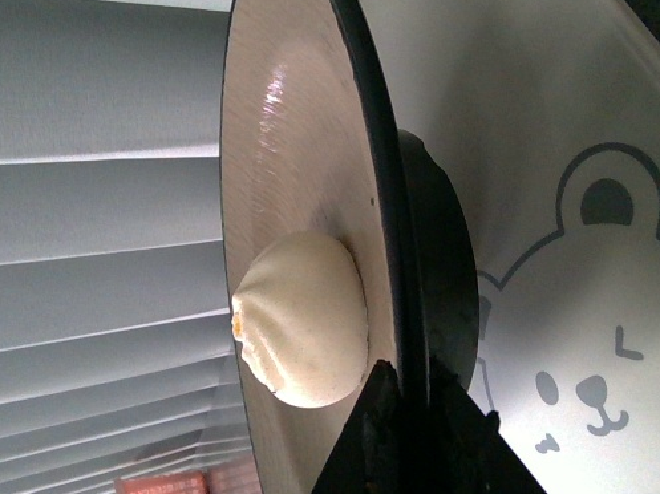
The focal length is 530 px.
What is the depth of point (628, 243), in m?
0.13
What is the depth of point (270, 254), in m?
0.17
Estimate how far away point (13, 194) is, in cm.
36.4
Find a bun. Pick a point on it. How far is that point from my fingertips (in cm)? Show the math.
Where the fingertips would meet: at (392, 376), depth ≈ 10.0 cm
Bun: at (304, 318), depth ≈ 15.6 cm
Ahead = object depth - fingertip depth = 15.6 - 10.0 = 5.6 cm
Right of the fingertips ≈ -2.1 cm
Down from the fingertips ≈ -0.5 cm
Distance = √(ahead² + right² + down²) = √(5.6² + (-2.1)² + (-0.5)²) = 6.0 cm
